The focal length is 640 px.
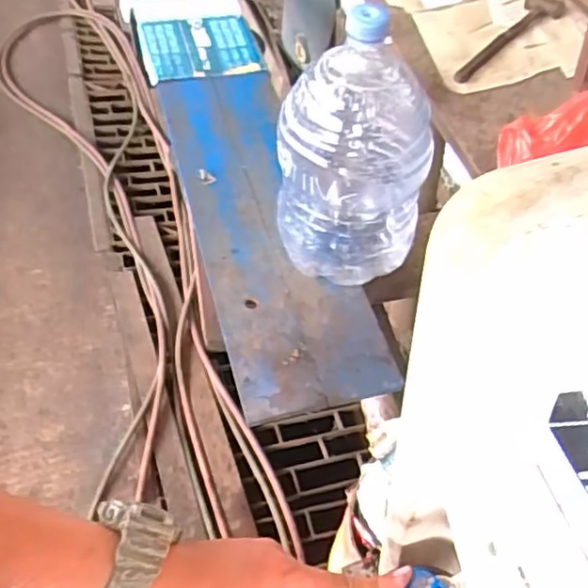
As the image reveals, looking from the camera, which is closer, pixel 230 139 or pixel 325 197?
pixel 325 197

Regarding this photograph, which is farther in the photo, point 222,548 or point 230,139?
point 230,139

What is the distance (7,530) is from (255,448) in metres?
1.121

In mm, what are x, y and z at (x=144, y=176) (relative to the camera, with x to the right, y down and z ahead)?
(-448, -353, 2002)

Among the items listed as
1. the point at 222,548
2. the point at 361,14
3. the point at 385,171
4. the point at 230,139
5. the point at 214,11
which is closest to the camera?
the point at 222,548

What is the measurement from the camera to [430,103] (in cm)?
94.0

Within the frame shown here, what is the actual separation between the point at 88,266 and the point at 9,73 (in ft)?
3.087

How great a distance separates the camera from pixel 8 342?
5.262ft

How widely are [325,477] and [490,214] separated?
49.92 inches

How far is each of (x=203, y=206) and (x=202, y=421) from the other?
1.622 feet

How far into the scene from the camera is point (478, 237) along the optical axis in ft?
0.775

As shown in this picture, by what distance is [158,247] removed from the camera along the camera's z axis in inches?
71.58

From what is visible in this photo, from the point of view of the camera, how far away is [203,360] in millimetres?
1571

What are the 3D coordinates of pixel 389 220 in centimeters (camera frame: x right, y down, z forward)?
(15.4, -11.8, 103.6)

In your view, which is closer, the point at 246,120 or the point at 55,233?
the point at 246,120

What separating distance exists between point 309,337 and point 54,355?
2.618ft

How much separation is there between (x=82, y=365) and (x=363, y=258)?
2.751 feet

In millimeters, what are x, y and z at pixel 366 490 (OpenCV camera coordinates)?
(117, 319, 1020)

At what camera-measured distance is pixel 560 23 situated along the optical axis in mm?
990

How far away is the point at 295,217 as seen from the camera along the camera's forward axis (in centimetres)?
104.9

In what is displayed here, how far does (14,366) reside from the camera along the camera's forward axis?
5.146ft

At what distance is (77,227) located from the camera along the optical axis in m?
1.813

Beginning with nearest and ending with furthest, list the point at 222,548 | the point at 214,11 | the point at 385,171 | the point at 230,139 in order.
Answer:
the point at 222,548 < the point at 385,171 < the point at 230,139 < the point at 214,11
